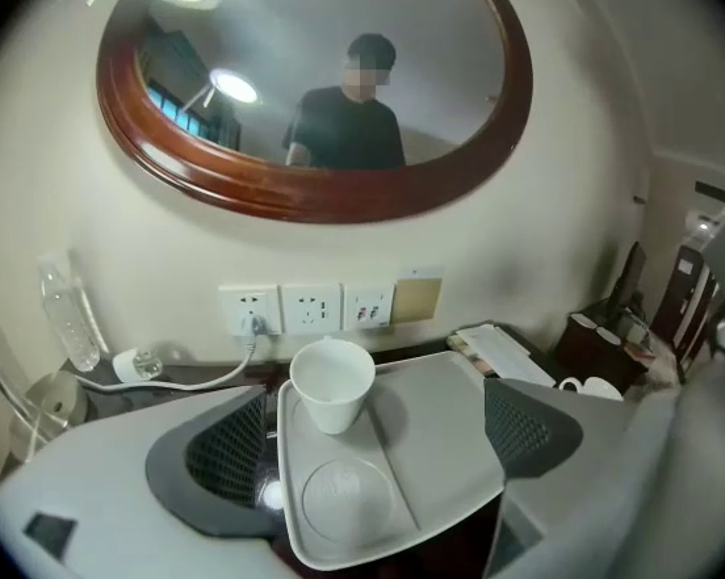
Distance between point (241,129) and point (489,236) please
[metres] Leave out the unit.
0.46
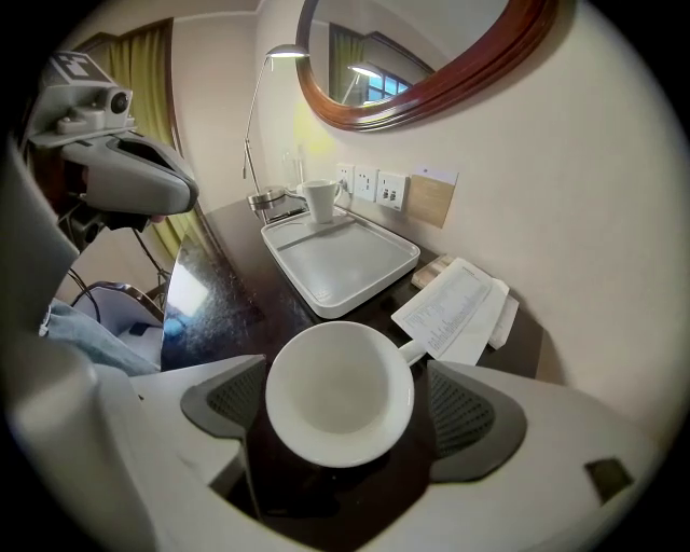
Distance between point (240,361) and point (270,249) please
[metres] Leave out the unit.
0.32
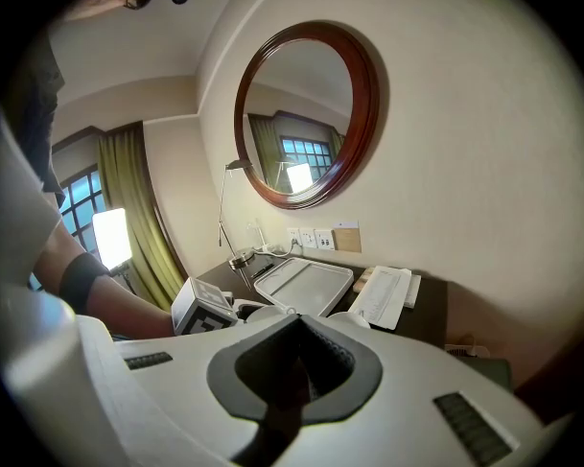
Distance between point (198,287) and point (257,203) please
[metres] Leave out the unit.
0.76
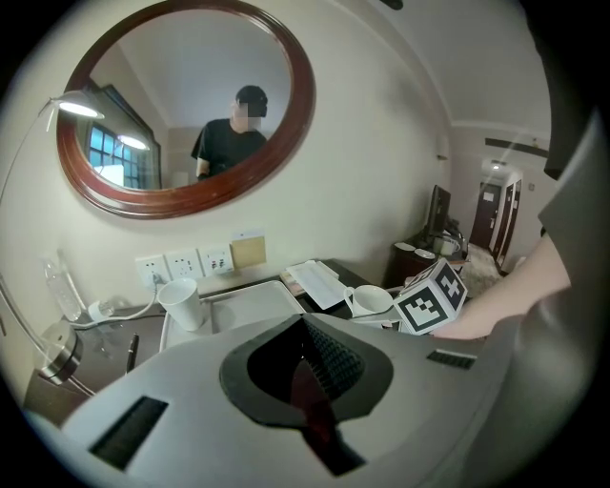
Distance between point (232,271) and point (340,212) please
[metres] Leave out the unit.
0.47
